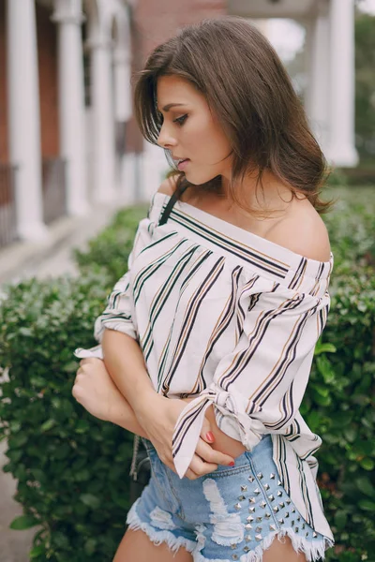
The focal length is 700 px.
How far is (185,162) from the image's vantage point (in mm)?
1568

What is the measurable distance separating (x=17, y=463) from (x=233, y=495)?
48.6 inches

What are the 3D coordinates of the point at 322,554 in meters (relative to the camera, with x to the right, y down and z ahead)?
(0.31, 0.63, 1.60)

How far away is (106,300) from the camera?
262 centimetres

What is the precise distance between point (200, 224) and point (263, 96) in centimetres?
35

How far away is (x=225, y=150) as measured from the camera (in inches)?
60.3

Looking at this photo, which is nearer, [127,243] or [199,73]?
[199,73]

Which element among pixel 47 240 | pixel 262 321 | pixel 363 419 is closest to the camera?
pixel 262 321

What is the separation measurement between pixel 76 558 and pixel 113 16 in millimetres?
17092

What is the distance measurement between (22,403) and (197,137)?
1375mm

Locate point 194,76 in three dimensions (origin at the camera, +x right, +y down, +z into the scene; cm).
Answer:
(1, -43, 146)

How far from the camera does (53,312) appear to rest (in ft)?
8.09

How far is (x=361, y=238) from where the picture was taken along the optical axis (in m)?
4.38

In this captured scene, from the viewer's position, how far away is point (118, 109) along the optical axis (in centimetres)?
2059

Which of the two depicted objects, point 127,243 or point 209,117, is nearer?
point 209,117

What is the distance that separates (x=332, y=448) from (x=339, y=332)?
15.6 inches

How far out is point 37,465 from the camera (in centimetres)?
252

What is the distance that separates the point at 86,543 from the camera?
252 centimetres

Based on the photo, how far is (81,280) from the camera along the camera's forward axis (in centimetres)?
316

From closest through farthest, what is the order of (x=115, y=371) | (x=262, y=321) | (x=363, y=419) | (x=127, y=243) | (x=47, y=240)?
(x=262, y=321), (x=115, y=371), (x=363, y=419), (x=127, y=243), (x=47, y=240)

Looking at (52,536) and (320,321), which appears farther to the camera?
(52,536)

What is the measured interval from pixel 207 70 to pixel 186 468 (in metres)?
0.82

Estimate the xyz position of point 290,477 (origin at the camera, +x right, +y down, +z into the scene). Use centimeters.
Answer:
(24, 45, 159)
